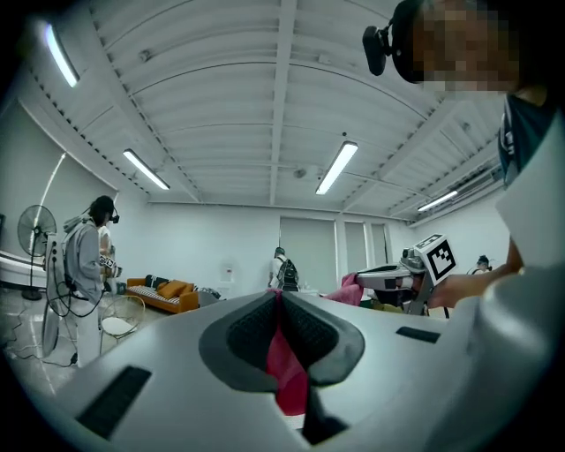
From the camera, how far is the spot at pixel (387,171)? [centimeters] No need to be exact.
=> Around 188 centimeters.
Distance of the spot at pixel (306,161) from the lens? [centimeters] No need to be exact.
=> The spot at pixel (306,161) sits about 219 centimeters away.
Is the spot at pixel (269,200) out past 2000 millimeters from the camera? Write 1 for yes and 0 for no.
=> 1
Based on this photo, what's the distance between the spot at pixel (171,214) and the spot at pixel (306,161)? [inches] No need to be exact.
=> It's about 155 inches.
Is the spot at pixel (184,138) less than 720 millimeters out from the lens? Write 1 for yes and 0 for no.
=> 0
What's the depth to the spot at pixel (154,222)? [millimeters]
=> Roughly 3199 millimeters from the viewpoint.
